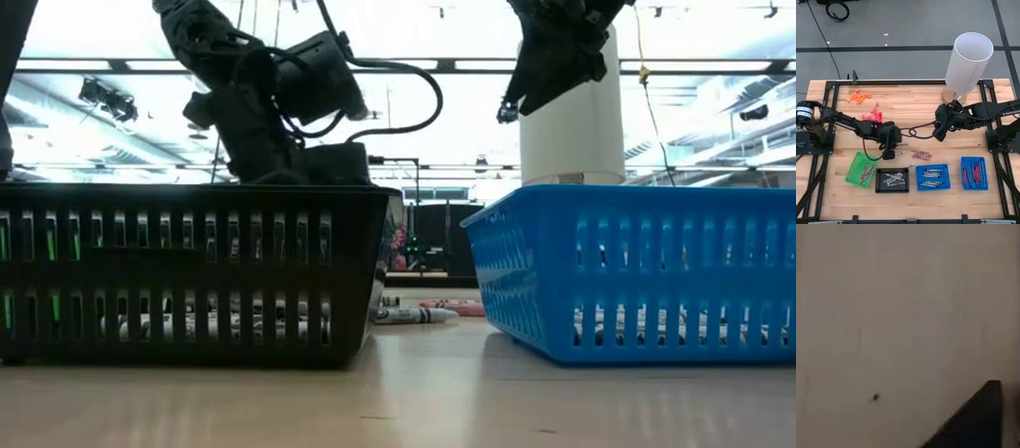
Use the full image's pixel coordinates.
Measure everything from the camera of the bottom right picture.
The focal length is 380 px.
Along the camera's viewing axis, the spot at pixel 862,417 is 11 centimeters out.
From the lens, the spot at pixel 815,438 is about 11 centimeters away.
The camera sees the spot at pixel 998,280 at a depth of 10 centimeters.
Seen from the camera, the spot at pixel 827,294 lies at a depth of 11 centimeters.
The distance from the camera to the spot at pixel 924,395 comes out to 10 centimeters.
The depth of the spot at pixel 985,243 is 10 centimeters.
From the spot at pixel 815,438 to the spot at pixel 985,243 it is 7 centimeters.
